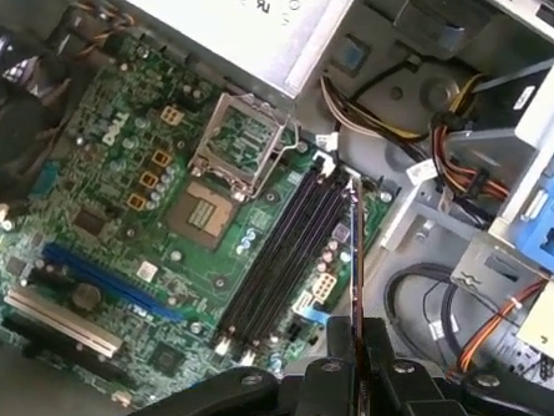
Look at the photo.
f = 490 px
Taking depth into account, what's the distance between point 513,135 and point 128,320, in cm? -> 30cm.
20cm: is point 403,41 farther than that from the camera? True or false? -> True.
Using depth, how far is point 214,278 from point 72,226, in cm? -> 11cm.
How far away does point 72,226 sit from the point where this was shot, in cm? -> 38cm.
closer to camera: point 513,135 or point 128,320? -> Point 513,135.
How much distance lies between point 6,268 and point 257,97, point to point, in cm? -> 23cm.
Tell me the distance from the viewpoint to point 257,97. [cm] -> 33cm.
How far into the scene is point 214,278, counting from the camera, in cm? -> 38cm.
